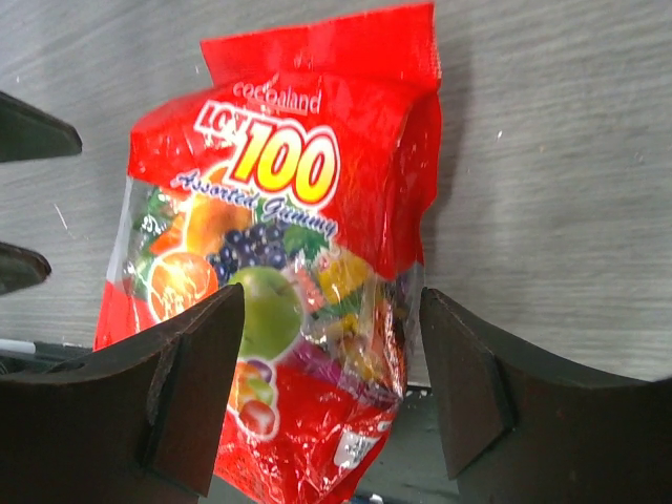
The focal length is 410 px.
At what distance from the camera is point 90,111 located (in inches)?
11.43

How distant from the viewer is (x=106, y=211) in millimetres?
288

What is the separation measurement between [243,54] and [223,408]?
148 millimetres

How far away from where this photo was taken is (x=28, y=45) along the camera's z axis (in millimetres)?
324

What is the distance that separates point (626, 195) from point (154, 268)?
18.6cm

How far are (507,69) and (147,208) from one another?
0.529 ft

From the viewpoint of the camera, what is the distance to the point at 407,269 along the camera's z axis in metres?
0.159

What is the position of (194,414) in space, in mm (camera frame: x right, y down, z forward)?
(-35, 40, 101)

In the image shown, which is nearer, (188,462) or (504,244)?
(188,462)

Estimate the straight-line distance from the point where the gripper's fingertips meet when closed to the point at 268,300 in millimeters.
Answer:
24

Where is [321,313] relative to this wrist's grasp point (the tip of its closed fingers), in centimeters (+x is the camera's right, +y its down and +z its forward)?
(-0.3, 0.5, 0.2)

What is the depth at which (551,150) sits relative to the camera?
157 mm

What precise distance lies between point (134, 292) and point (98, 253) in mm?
144

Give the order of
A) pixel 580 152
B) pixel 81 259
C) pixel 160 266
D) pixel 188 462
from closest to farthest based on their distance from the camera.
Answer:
pixel 188 462 < pixel 580 152 < pixel 160 266 < pixel 81 259

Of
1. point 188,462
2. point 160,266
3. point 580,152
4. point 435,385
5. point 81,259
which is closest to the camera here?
point 188,462

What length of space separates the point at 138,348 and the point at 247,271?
7.3cm

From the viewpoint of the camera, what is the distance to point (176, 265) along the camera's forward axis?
17.1 centimetres

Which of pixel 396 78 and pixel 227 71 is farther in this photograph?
pixel 227 71

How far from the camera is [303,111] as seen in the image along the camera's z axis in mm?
156

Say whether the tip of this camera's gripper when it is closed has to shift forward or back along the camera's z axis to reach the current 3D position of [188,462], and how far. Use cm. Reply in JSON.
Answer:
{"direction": "back", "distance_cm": 5.2}

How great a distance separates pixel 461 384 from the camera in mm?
101

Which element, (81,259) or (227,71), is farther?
(81,259)

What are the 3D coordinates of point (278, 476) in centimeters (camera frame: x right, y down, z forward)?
(-2.1, 7.9, 14.4)

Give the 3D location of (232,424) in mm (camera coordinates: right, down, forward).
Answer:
(-39, 65, 152)

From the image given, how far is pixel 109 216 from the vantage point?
28.7 cm

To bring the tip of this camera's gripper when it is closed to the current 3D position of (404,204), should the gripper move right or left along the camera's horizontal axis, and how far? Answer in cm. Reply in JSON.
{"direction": "right", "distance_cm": 2.7}
